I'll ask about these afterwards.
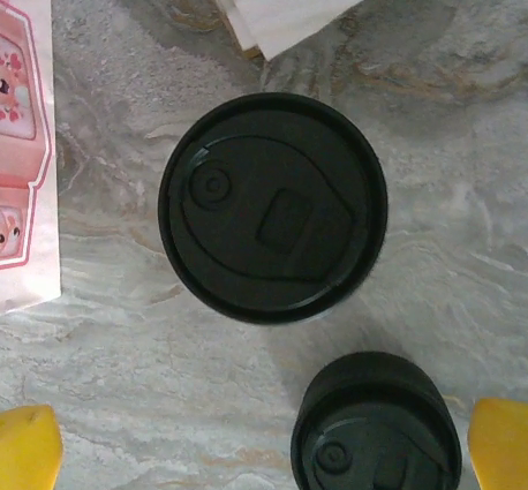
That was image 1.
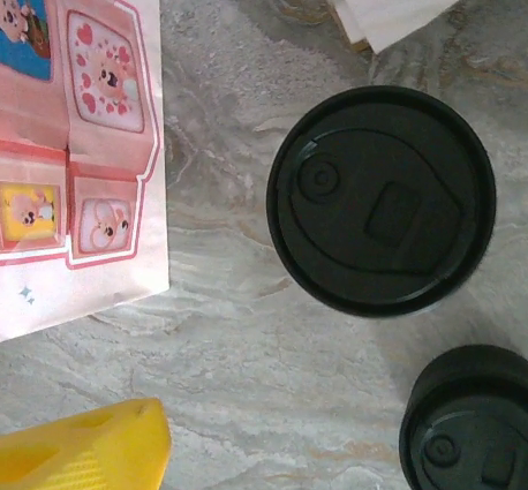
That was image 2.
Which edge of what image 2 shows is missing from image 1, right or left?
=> Left
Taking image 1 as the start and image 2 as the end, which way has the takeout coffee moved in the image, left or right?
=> Right
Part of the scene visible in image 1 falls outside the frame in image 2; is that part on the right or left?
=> Right
